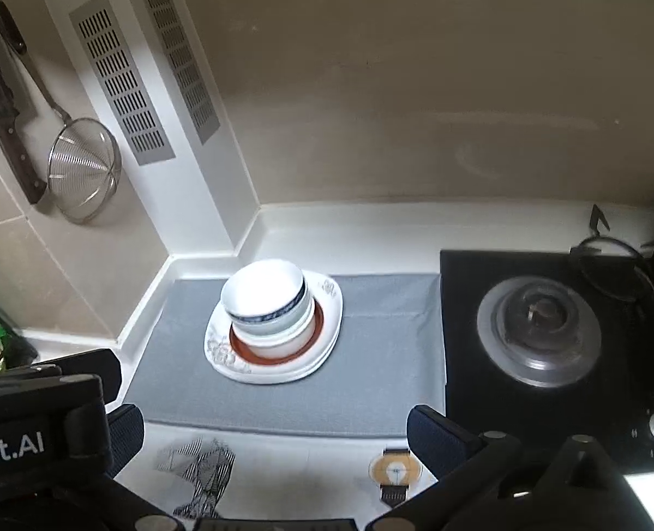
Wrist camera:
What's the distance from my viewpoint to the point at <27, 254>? 50.3 centimetres, roughly.
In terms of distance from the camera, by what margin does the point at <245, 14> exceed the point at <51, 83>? Roughly 11.1 centimetres.
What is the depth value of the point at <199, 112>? Maybe 63.3 centimetres.
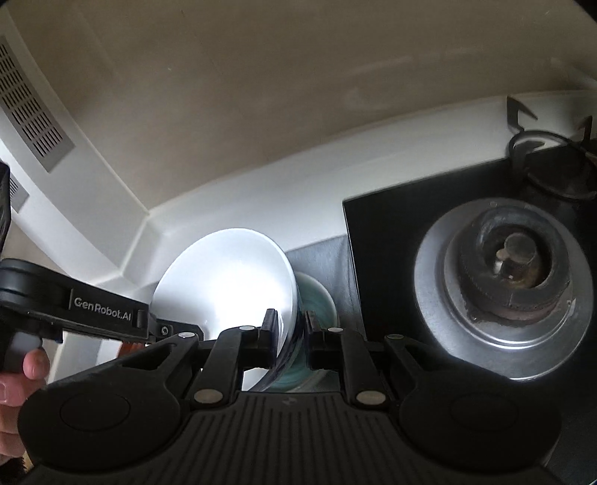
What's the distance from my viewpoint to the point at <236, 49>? 29.6 centimetres, roughly.
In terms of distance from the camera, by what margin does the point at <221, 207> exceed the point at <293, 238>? Roughly 11.3 centimetres.
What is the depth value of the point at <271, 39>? Maybe 28.8 centimetres.
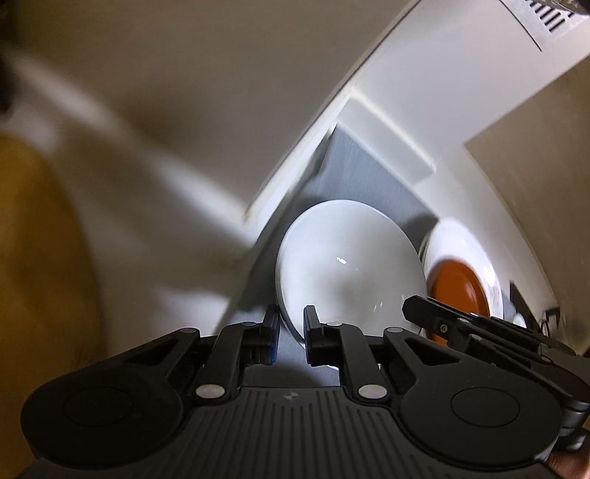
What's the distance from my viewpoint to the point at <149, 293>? 15.7 centimetres, roughly.
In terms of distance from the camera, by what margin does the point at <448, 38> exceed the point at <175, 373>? Roughly 11.1 centimetres.
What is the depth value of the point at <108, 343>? Maybe 13.4 centimetres.
